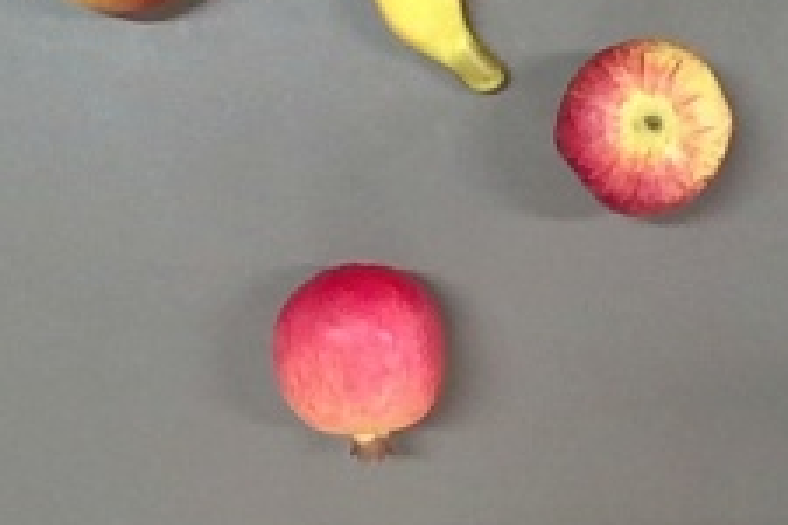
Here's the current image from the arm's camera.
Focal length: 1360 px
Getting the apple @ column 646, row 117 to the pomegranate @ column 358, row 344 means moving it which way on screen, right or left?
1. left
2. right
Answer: 1
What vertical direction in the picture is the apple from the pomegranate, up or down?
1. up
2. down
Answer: 1
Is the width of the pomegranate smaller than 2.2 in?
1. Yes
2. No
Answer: 2
